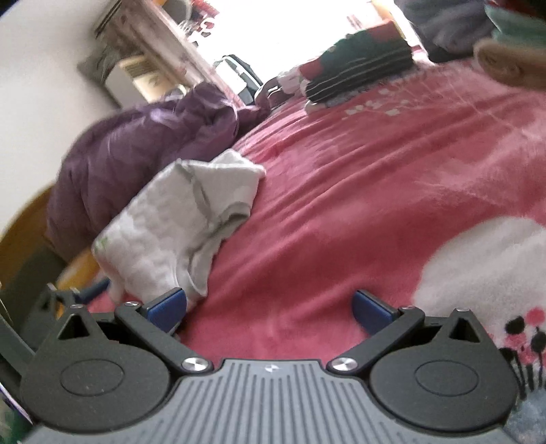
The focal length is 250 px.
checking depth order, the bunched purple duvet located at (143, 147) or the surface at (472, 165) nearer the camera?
The surface at (472, 165).
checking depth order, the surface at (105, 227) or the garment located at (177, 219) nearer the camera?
The garment located at (177, 219).
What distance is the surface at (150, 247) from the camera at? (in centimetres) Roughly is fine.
Roughly 28 centimetres.
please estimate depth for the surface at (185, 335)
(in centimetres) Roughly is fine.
Roughly 22 centimetres.
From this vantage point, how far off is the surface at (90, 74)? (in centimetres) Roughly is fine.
Roughly 162 centimetres.
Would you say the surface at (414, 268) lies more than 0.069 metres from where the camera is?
Yes.
